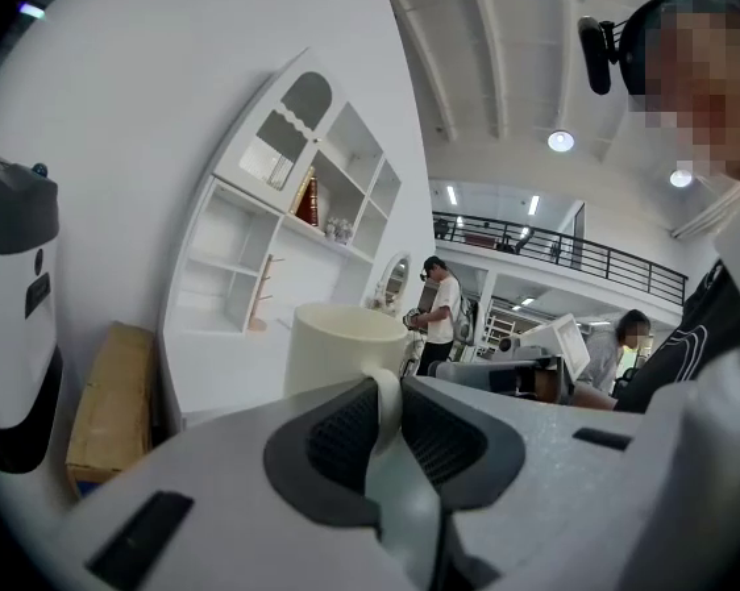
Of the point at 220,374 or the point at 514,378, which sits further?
the point at 220,374

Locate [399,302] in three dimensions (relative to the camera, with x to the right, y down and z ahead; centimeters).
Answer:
(34.1, 7.8, 227.1)

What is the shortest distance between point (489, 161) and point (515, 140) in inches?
40.29

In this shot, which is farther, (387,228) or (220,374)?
(387,228)

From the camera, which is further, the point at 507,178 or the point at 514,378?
the point at 507,178

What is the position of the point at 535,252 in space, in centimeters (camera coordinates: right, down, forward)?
(376.6, -95.8, 361.8)

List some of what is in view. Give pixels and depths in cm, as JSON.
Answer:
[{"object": "handle", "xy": [387, 410], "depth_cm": 10.1}]

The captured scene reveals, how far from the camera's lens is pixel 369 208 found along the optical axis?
1168mm

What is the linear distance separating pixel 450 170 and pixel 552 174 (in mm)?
2653

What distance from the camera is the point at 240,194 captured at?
0.546m

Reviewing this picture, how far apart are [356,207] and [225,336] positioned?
86.6cm

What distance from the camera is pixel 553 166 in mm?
3178

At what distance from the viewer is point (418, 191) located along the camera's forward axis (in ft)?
6.499

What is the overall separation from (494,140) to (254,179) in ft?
20.174

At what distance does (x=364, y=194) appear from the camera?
999 millimetres

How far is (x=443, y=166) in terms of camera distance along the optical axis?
447.3cm

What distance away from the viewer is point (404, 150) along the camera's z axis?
5.161 ft

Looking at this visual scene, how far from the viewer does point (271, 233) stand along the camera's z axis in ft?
2.285
